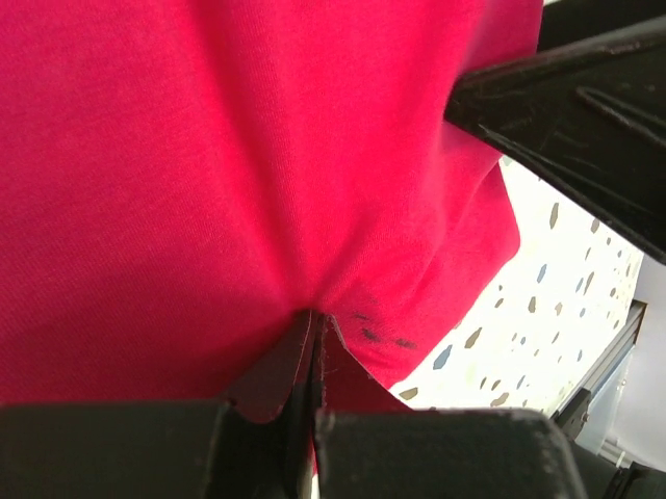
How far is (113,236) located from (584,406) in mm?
564

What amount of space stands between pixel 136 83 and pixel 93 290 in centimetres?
4.5

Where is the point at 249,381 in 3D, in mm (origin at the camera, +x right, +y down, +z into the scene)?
(-19, 27, 84)

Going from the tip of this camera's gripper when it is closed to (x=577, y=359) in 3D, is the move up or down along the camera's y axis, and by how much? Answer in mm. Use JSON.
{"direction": "down", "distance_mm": 95}

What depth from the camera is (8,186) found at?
7.4 centimetres

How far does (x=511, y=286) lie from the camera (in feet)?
0.901

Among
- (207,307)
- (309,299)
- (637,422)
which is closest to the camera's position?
(207,307)

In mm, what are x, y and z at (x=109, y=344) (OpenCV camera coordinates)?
(-53, 21, 93)

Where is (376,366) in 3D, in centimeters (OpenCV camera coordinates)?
(1.4, 4.4, 15.8)

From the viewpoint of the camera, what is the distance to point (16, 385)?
0.083 m

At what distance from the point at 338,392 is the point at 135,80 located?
74 millimetres

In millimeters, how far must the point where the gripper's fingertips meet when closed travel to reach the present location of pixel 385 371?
38

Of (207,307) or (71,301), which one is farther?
(207,307)

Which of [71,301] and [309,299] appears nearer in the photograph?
[71,301]

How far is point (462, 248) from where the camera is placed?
6.71 inches

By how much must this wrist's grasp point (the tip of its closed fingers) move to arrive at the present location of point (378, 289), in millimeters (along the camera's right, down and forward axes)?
(22, -12, -6)

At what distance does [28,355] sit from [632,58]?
0.154 m

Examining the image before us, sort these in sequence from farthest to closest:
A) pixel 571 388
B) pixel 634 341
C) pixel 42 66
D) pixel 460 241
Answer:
pixel 634 341 > pixel 571 388 > pixel 460 241 > pixel 42 66

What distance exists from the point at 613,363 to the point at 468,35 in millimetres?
597

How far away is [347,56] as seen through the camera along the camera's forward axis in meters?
0.109

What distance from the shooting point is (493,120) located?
119mm

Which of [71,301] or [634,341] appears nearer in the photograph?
[71,301]

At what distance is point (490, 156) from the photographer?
158 millimetres

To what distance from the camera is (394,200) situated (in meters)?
0.133

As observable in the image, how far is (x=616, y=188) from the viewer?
11.1cm

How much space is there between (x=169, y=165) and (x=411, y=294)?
0.098 metres

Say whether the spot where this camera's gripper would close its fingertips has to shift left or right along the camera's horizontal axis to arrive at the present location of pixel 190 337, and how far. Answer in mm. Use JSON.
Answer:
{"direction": "left", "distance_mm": 31}
